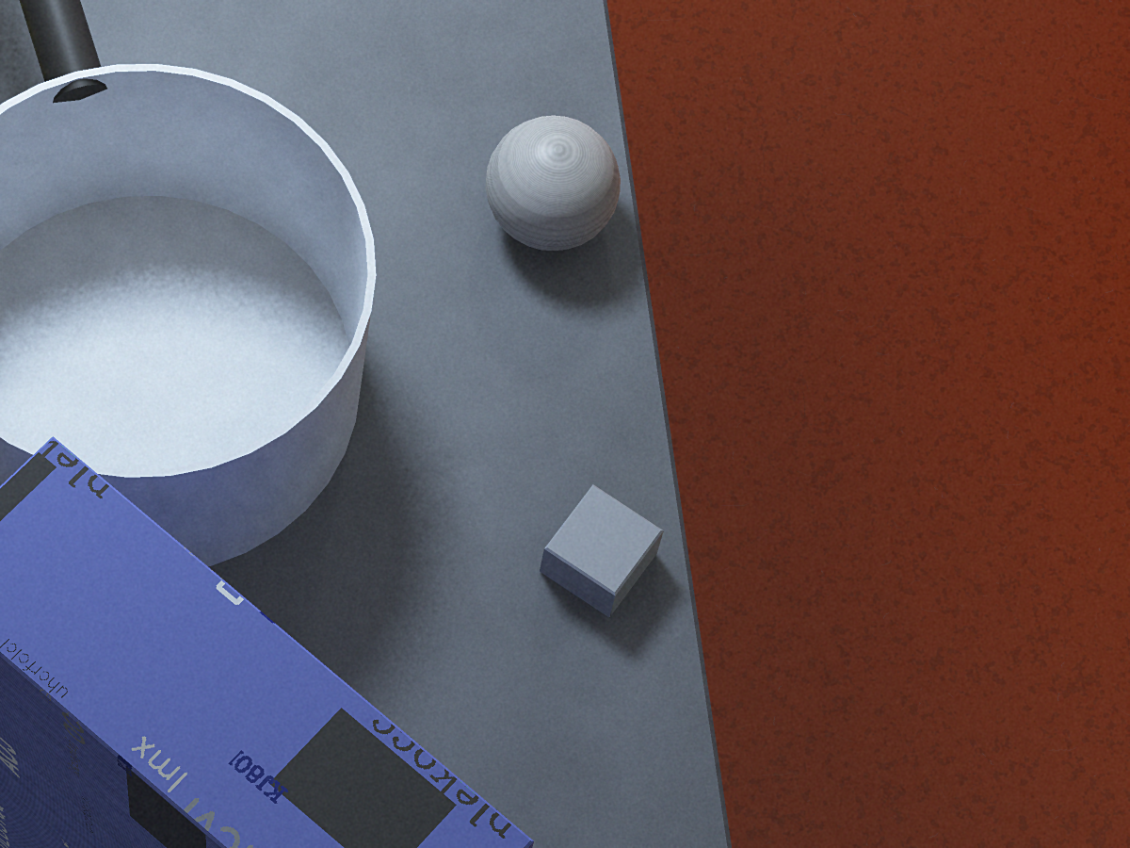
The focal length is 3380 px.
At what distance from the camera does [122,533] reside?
978 millimetres

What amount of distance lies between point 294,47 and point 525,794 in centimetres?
33.3

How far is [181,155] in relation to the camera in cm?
131.6

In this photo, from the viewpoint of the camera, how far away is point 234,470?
120.8cm

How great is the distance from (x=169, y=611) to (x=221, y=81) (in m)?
0.347

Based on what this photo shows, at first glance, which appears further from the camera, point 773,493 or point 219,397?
point 773,493

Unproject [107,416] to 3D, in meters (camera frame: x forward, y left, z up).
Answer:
(1.301, 0.176, 0.003)

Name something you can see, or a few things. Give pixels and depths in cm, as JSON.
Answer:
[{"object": "block", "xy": [601, 550], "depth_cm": 127.4}]

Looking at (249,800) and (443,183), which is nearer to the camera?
(249,800)

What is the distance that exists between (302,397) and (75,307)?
0.096 metres

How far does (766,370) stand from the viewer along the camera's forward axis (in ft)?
7.465

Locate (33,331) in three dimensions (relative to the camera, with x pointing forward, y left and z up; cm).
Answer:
(131.4, 20.7, 3.6)

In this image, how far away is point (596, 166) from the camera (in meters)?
1.317

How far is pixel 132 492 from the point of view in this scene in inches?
47.42

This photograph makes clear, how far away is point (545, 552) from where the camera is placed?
50.21 inches

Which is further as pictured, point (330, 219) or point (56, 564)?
point (330, 219)

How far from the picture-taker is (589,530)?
1278 millimetres

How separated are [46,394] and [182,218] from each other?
9.3 cm
